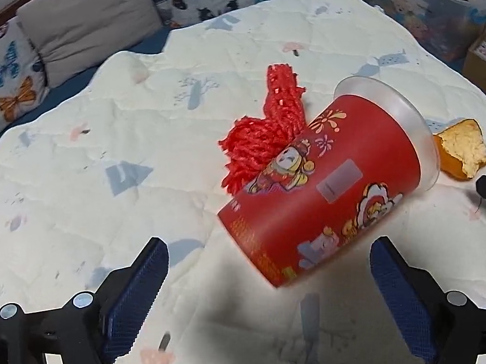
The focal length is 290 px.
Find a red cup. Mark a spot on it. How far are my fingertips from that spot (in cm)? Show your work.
Where the fingertips would meet: at (266, 238), depth ≈ 13.1 cm
Red cup: at (368, 151), depth ≈ 14.1 cm
Forward = object depth − fingertip depth = 14.1 − 13.1 = 1.0 cm
Right of the fingertips ≈ 5.1 cm
Down from the fingertips ≈ -4.0 cm
Total distance = √(forward² + right² + down²) = √(1.0² + 5.1² + (-4.0)²) = 6.6 cm
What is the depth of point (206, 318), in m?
0.162
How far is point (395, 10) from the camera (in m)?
0.867
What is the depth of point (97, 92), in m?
0.329
